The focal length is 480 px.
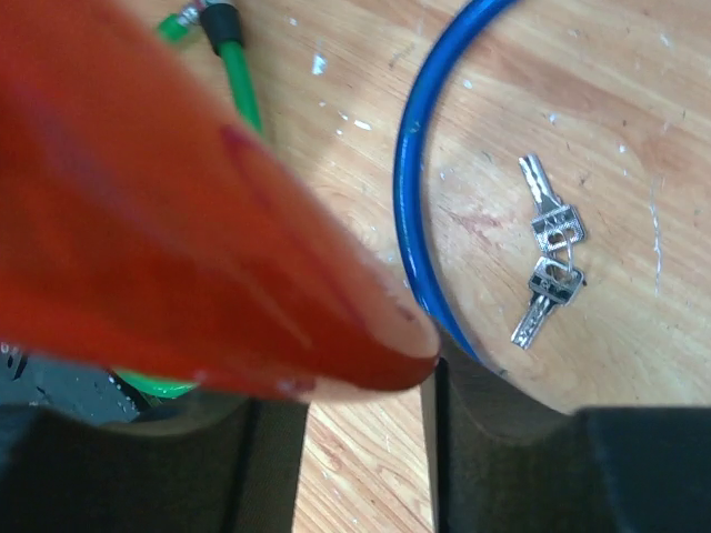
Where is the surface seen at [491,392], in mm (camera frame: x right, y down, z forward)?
(24, 22, 84)

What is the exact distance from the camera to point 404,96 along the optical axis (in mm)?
219

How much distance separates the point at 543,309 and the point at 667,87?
94 millimetres

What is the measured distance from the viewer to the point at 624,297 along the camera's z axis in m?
0.177

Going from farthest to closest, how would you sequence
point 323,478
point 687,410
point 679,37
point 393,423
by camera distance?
point 323,478, point 393,423, point 679,37, point 687,410

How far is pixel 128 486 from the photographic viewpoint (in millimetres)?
49

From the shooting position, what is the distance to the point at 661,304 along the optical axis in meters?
0.171

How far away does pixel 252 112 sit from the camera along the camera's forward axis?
0.248 metres

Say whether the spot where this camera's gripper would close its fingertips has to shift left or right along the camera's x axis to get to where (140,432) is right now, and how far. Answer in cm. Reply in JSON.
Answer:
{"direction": "left", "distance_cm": 2.4}

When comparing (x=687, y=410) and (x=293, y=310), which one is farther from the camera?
(x=293, y=310)

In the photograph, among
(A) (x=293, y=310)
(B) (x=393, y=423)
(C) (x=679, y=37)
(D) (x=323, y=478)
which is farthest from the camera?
(D) (x=323, y=478)

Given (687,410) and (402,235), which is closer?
(687,410)

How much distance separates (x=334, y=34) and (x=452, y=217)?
0.110 metres

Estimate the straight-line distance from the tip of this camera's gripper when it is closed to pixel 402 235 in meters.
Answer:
0.074

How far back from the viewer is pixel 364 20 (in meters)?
0.227

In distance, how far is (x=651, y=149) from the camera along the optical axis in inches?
6.66

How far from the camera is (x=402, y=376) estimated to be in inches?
3.98

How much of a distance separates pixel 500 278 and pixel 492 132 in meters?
0.062

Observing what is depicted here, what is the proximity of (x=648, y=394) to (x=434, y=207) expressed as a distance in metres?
0.115

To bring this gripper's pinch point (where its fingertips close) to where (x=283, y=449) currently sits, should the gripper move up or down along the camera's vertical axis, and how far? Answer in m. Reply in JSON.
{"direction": "down", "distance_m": 0.020}

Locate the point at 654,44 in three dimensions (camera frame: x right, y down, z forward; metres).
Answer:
(0.110, -0.081, 0.166)

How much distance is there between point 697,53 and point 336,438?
23.0cm

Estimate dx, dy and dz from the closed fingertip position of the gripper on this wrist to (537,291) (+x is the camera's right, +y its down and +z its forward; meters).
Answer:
(0.070, -0.008, 0.043)

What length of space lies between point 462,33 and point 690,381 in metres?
0.163

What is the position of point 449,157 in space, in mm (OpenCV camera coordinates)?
(42, -49, 210)

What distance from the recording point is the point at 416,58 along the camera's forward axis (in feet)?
0.706
